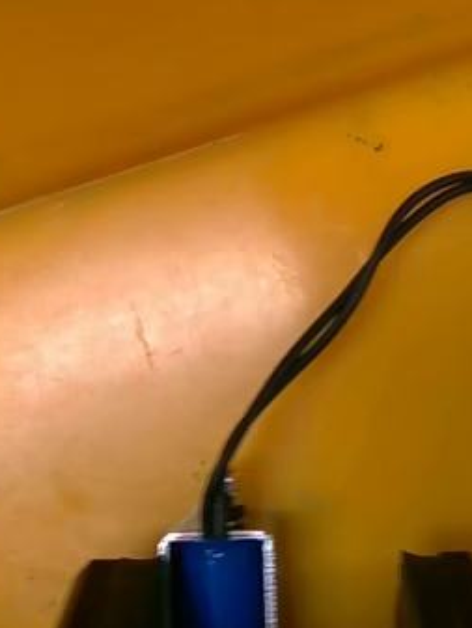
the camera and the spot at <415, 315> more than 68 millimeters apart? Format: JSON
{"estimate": true}
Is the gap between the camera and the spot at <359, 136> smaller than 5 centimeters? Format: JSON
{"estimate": false}
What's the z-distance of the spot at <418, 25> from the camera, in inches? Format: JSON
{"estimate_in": 3.8}
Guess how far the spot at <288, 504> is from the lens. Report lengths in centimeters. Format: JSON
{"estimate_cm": 11.4}
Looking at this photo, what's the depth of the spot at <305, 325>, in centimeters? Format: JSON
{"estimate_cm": 11.5}
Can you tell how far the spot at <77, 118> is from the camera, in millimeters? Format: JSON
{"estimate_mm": 100}
